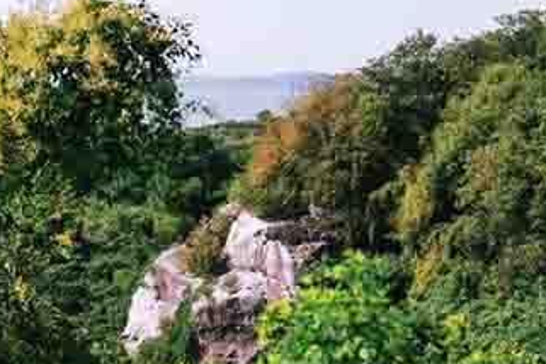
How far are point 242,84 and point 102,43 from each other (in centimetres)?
5883

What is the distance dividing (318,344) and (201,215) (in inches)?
766

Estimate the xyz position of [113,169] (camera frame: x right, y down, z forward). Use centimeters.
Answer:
(-106, -8, 662)

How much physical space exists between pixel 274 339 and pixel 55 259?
425 cm

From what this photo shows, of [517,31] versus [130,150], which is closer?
[130,150]

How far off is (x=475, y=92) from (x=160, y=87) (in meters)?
10.0

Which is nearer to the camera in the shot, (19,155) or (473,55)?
(19,155)

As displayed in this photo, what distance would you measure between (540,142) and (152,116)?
7905mm

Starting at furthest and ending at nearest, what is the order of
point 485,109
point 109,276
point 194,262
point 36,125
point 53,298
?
1. point 109,276
2. point 194,262
3. point 485,109
4. point 53,298
5. point 36,125

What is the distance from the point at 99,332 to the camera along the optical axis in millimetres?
11154

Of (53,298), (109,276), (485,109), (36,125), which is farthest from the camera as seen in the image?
(109,276)

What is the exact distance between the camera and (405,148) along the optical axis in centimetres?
1694

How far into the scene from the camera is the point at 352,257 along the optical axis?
288 centimetres

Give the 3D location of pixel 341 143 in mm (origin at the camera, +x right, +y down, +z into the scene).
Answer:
(1144, -642, 16752)

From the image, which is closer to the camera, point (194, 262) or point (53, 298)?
point (53, 298)

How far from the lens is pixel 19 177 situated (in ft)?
20.8

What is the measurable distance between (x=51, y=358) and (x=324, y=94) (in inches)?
440

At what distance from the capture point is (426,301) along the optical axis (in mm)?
13660

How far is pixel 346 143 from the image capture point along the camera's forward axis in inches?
658

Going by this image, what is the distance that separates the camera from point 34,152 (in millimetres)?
6202

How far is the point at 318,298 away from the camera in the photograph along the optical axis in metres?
2.78

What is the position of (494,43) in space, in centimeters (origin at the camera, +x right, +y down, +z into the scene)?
(397, -249, 1792)

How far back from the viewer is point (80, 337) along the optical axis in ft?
23.9
